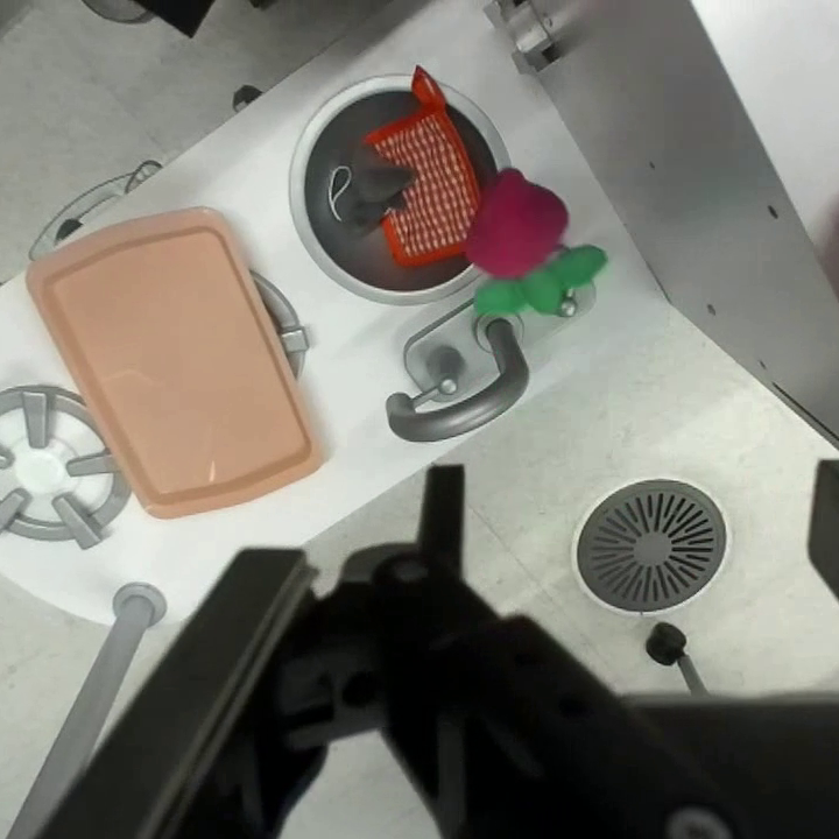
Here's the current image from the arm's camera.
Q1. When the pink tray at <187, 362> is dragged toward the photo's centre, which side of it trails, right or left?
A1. left

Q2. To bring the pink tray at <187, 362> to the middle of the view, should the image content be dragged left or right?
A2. right

